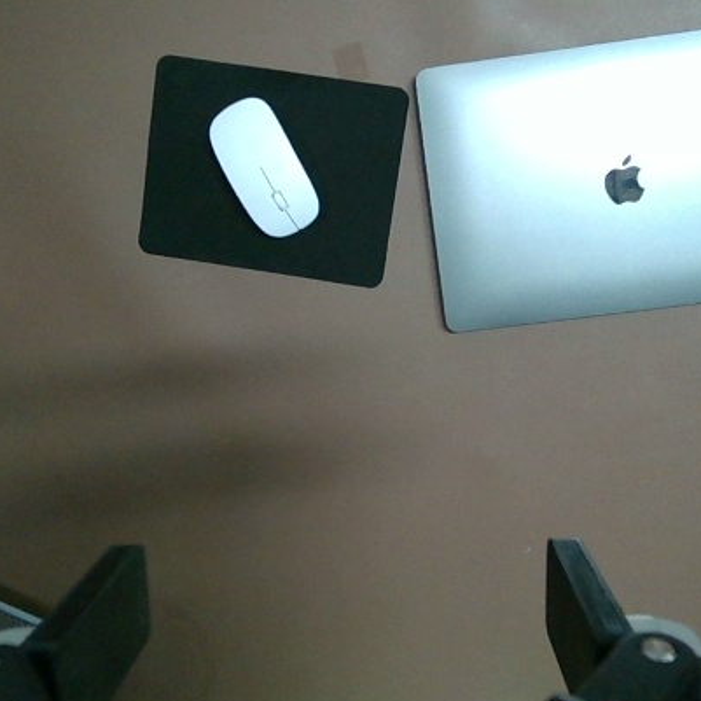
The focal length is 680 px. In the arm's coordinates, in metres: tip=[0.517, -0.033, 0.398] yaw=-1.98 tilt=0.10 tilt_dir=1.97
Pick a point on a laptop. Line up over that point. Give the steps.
Laptop: at (635, 175)
Where the gripper would land: (413, 300)
Error right in the image ≈ 0.176 m
Error up in the image ≈ 0.098 m
Image right, in the arm's axes = (cos(yaw), sin(yaw)) = (cos(-1.98), sin(-1.98)) = (-0.398, -0.917)
Image up, in the arm's axes = (-sin(yaw), cos(yaw)) = (0.917, -0.398)
Move = error right * image right + error up * image up = 0.176 * (-0.398, -0.917) + 0.098 * (0.917, -0.398) = (0.020, -0.200) m
Goal = tip + move = (0.517, -0.033) + (0.020, -0.200) = (0.537, -0.233) m
Distance to move = sqrt(0.020^2 + (-0.200)^2) = 0.201 m
Lined up before moving (within 0.02 m)? 0.201 >= 0.02, so no
